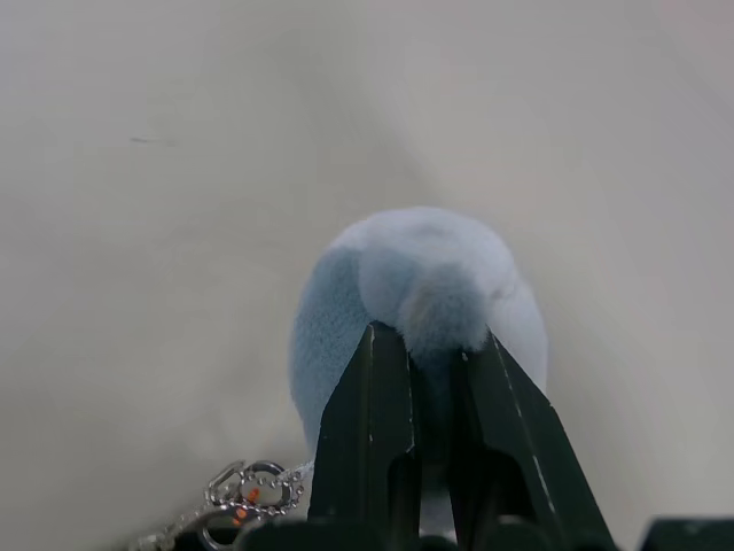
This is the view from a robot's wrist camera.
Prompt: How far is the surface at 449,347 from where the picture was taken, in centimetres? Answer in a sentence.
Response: Relative to the camera, the surface at 449,347 sits at a depth of 7.2 centimetres.

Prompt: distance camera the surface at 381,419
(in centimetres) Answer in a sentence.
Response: The camera sees the surface at 381,419 at a depth of 6.3 centimetres.

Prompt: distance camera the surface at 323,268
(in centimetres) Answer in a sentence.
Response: From the viewpoint of this photo, the surface at 323,268 is 10.4 centimetres away.

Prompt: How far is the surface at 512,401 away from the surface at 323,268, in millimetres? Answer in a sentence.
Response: The surface at 512,401 and the surface at 323,268 sit about 53 millimetres from each other.

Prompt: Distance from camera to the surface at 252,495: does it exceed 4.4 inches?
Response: yes

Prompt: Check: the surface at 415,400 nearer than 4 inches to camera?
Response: yes

